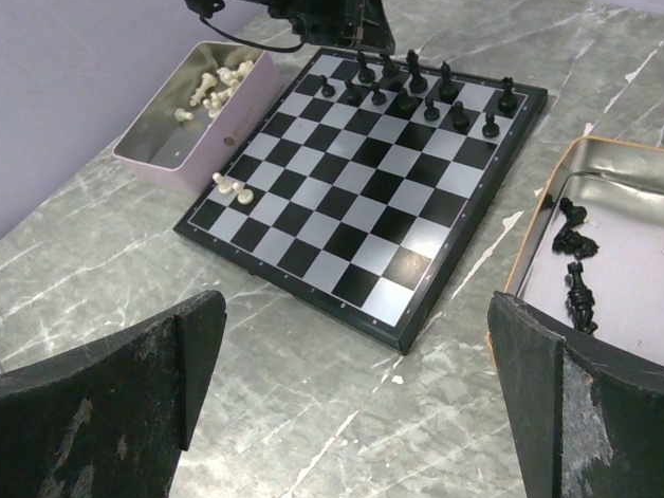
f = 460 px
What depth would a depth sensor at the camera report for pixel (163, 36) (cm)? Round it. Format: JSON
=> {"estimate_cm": 63}
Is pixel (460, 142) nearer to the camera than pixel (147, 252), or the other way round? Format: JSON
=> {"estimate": "pixel (460, 142)"}
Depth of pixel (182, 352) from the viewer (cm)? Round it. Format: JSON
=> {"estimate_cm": 12}
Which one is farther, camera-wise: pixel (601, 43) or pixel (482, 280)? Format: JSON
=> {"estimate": "pixel (601, 43)"}
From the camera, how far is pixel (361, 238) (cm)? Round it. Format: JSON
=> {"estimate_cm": 40}
